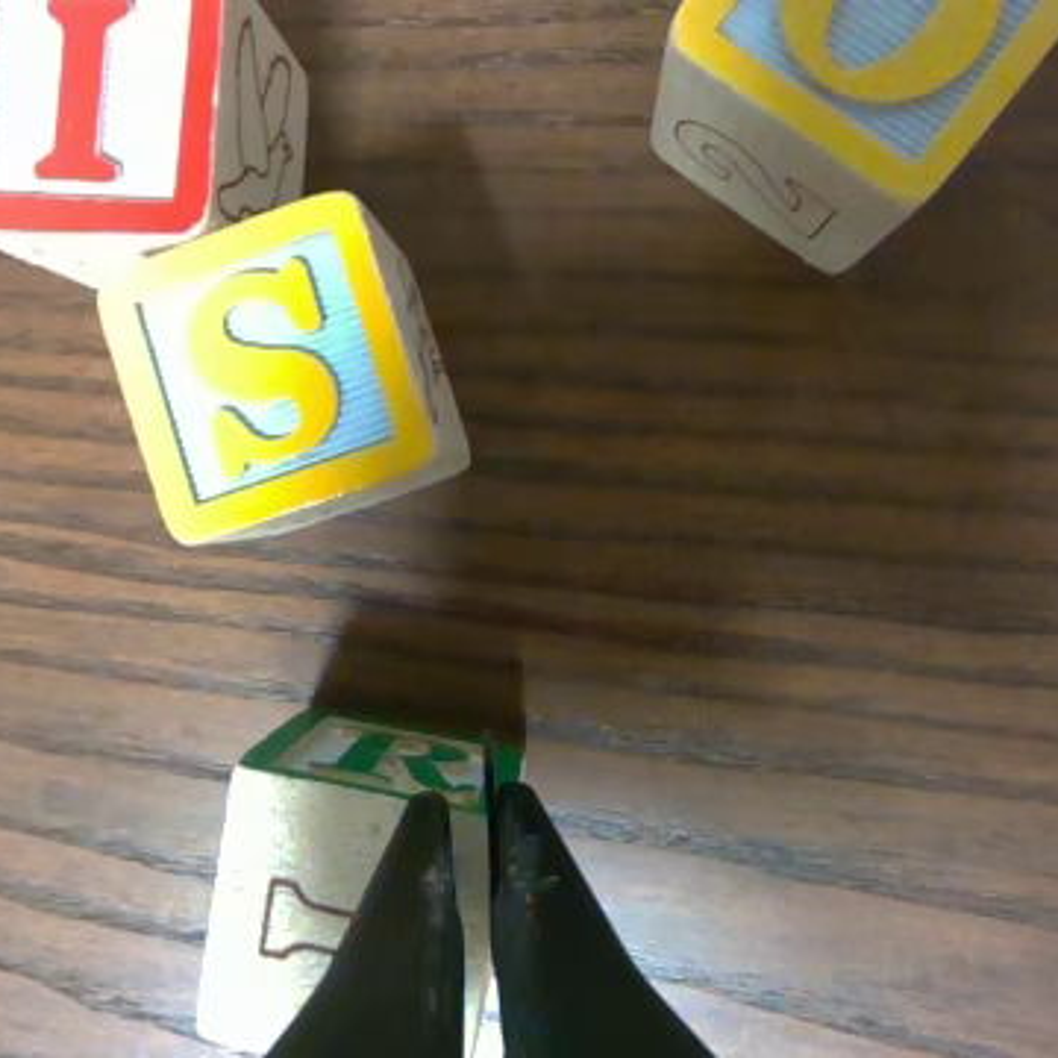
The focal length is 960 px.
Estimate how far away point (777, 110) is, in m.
0.090
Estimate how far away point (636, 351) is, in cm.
12.2
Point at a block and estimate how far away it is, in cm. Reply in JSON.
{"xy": [289, 398], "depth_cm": 9.8}
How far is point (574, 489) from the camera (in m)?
0.123
